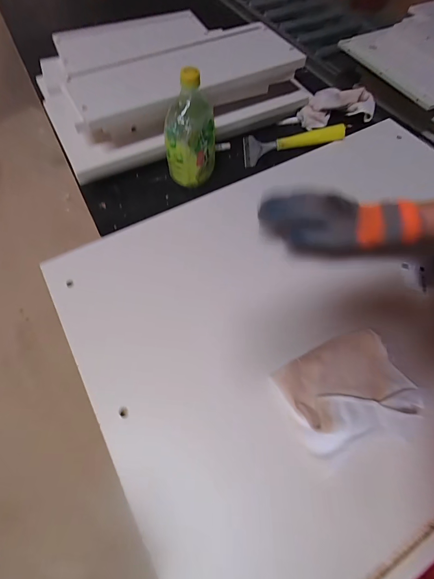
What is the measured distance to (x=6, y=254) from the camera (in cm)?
144.9

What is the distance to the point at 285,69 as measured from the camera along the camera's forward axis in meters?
0.615

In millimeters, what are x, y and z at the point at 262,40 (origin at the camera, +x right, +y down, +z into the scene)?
(99, -549, 676)

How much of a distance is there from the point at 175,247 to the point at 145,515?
387 mm

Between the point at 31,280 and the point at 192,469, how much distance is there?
142.2 centimetres

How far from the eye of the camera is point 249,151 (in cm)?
67.0

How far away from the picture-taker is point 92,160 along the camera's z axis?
584 mm

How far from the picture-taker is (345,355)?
1.363ft

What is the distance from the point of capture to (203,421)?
15.46 inches

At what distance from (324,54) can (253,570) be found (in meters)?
2.624

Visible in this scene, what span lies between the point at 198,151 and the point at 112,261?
0.247 meters

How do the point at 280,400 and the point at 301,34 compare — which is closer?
the point at 280,400

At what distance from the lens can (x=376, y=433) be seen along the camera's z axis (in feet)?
1.165

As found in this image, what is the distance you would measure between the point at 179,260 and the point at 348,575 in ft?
1.514

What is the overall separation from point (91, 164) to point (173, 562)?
631mm

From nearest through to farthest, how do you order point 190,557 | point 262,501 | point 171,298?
point 190,557 → point 262,501 → point 171,298

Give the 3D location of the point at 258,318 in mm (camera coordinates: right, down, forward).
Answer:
(65, 47, 480)

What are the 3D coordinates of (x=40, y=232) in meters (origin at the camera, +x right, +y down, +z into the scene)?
(-0.909, -0.293, 1.525)

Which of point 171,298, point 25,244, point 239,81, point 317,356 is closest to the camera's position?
point 317,356

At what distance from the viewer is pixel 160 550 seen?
316mm

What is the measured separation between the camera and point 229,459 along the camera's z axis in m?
0.371

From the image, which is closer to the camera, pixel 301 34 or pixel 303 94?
pixel 303 94

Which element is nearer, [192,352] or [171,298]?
[192,352]
